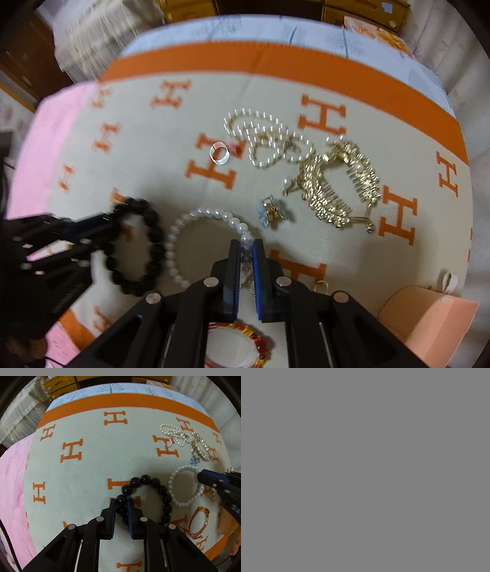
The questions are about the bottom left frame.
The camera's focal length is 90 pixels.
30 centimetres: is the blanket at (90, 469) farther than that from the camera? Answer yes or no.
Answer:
No
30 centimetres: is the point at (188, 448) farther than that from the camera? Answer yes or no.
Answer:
No
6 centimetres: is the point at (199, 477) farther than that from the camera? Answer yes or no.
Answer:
Yes
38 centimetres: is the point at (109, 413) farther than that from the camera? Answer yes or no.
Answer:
No
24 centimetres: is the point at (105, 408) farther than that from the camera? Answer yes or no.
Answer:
No
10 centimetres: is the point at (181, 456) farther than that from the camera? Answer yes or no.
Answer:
Yes
